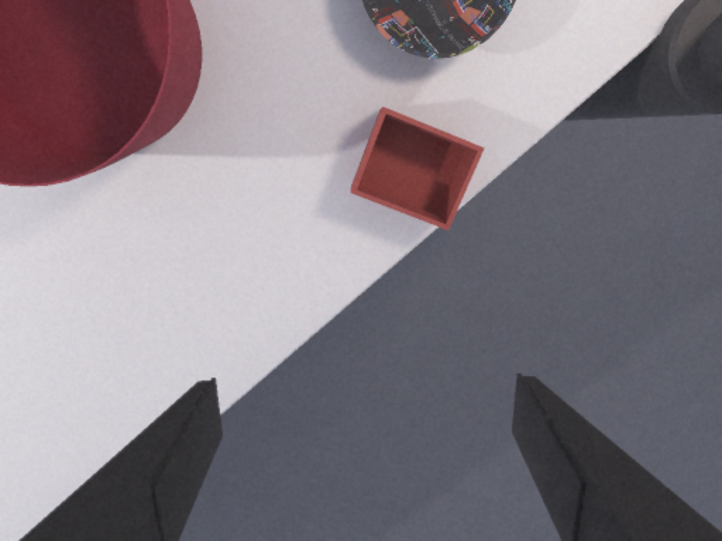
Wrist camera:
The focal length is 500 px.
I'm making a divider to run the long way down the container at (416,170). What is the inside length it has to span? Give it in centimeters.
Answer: 6.9
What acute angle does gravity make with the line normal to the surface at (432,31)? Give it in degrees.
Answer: 45
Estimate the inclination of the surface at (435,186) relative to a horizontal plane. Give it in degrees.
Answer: 0
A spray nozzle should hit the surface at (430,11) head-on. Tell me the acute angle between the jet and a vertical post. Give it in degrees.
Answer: 0
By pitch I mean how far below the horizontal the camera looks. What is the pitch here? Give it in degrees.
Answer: 74
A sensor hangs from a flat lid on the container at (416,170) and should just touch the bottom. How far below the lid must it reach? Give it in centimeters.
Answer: 3.9
